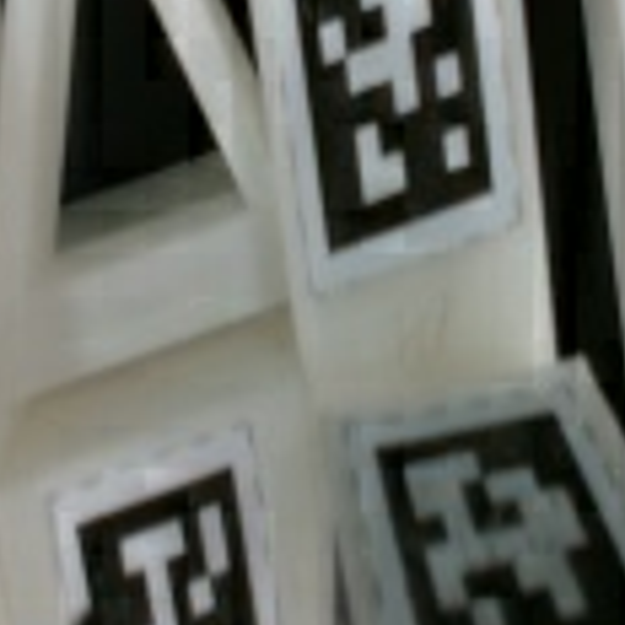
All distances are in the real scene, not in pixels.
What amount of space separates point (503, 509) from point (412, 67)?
0.031 m

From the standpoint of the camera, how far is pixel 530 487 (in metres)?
0.081

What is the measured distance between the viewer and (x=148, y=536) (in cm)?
10.7

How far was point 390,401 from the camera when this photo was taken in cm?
10.3

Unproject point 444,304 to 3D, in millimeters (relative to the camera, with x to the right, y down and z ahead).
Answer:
(16, -1, 100)

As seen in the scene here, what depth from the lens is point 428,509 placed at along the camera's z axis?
82 mm

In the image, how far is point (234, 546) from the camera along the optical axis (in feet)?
0.349

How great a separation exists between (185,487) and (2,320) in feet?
0.088

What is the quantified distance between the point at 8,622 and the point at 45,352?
0.019 meters

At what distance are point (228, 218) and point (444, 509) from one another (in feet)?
0.130

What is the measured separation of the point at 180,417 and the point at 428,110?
36 mm

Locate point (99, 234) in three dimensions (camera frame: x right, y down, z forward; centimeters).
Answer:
(-2.9, -0.6, 11.7)

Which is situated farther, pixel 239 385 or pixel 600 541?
pixel 239 385

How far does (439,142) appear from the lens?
0.321 feet

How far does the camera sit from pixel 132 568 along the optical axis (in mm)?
107

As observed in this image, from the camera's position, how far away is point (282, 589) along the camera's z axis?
0.107m

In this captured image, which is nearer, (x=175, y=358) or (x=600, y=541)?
(x=600, y=541)

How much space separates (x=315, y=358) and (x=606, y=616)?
0.143ft

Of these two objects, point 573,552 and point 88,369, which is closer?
point 573,552

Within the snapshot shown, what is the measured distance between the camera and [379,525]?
0.266 ft

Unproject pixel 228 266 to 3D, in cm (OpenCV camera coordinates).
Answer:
(-1.1, -0.3, 10.9)
